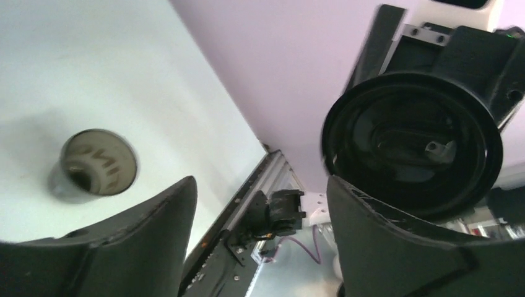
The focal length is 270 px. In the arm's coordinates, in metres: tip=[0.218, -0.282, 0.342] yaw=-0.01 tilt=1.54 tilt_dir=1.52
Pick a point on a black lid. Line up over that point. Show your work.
Black lid: pixel (410, 142)
Spot straight below the gripper: (55, 271)
Gap right in the image ≈ 0.045 m
Gap up in the image ≈ 0.017 m
Image right, in the arm's axes = (cos(yaw), sin(yaw)) = (cos(-0.01), sin(-0.01)) = (1.000, -0.010)
Image up, in the arm's axes = (-sin(yaw), cos(yaw)) = (0.010, 1.000)
Move = gap right × image right + gap up × image up = 0.045 × (1.000, -0.010) + 0.017 × (0.010, 1.000) = (0.045, 0.017) m
New position = tip + move = (0.218, -0.282) + (0.045, 0.017) = (0.263, -0.265) m
Length of the move = √(0.045² + 0.017²) = 0.048 m
Lined up before moving (within 0.02 m)? 0.048 ≥ 0.02, so no
